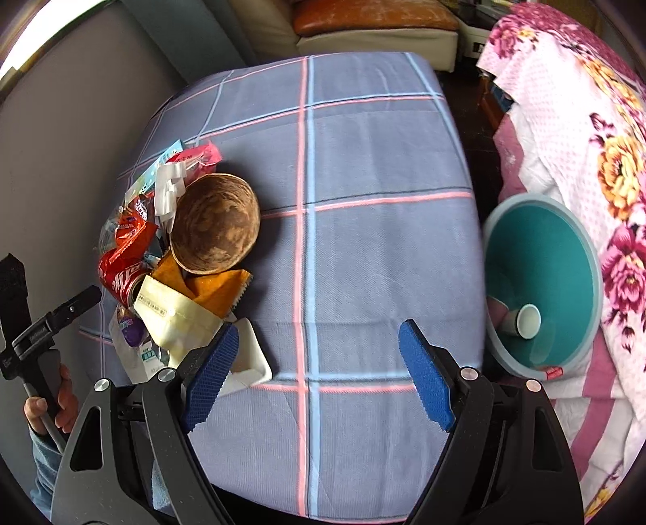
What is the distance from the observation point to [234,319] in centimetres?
21.3

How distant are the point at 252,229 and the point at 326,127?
0.15 metres

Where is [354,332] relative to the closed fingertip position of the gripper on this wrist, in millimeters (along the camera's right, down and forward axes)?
(27, 20, 61)

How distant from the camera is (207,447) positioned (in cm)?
18.4

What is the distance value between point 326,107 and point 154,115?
1.467 ft

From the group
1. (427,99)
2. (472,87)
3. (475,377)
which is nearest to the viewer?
(475,377)

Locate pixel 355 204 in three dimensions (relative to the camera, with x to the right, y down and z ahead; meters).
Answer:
(0.034, -0.052, 0.223)

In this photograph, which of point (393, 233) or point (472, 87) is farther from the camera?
point (472, 87)

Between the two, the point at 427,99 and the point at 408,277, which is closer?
the point at 408,277

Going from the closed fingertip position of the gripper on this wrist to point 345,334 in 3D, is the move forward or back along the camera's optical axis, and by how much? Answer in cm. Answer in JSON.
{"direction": "forward", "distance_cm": 6.3}

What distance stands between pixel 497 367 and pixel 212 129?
0.51m

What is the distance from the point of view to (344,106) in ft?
0.87

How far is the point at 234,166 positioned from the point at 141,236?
0.455 feet

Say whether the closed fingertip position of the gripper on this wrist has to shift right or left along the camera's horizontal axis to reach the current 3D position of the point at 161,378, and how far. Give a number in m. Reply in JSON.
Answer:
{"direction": "left", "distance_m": 0.054}

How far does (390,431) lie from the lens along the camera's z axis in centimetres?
16.0

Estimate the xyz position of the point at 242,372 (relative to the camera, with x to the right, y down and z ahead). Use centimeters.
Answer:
(-6.6, 9.8, 19.3)

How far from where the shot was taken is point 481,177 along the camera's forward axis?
2.364ft

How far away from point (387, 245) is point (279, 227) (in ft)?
0.34

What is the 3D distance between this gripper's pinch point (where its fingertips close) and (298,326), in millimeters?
77

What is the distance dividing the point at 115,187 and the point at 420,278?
552 mm

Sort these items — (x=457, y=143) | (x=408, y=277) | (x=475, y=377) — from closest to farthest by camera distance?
1. (x=475, y=377)
2. (x=408, y=277)
3. (x=457, y=143)

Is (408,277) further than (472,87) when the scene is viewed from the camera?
No

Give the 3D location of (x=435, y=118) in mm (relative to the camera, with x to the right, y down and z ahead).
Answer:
(136, -166, 232)

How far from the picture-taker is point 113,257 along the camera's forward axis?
0.20 m

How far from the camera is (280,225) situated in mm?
236

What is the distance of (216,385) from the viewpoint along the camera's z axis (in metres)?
0.08

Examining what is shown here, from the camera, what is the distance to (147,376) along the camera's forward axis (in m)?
0.22
